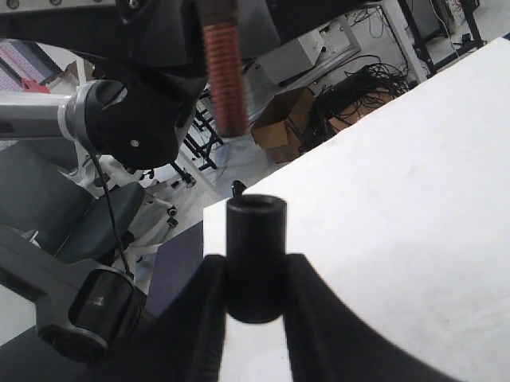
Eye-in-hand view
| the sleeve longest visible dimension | 4 cm. |
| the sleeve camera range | 10 cm. |
